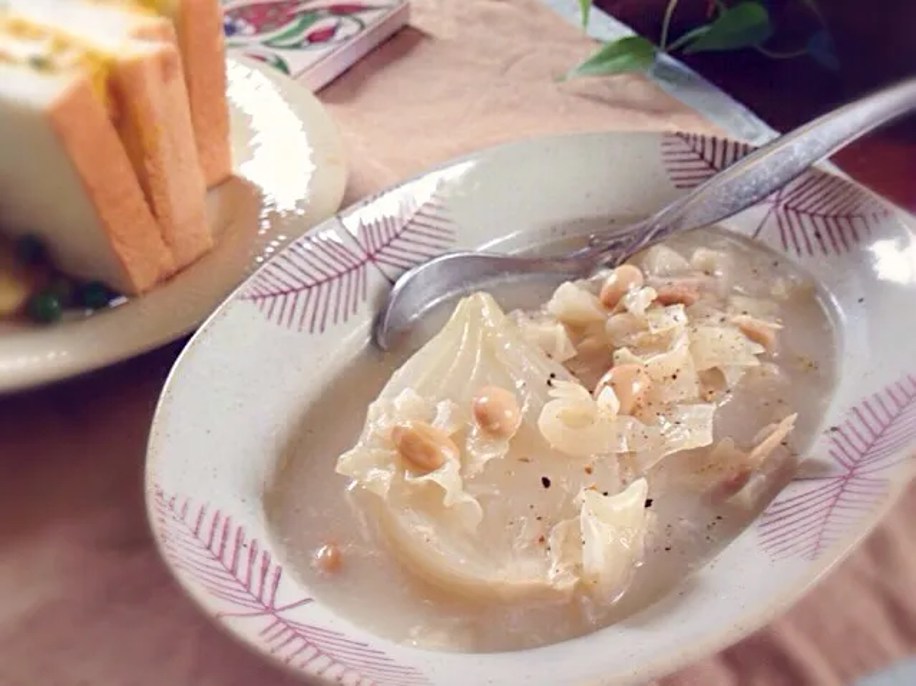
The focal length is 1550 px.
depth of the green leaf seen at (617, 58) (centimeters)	58.7
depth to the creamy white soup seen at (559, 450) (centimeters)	40.4
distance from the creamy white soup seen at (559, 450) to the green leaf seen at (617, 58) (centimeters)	23.0
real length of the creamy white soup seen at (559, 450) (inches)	6.1
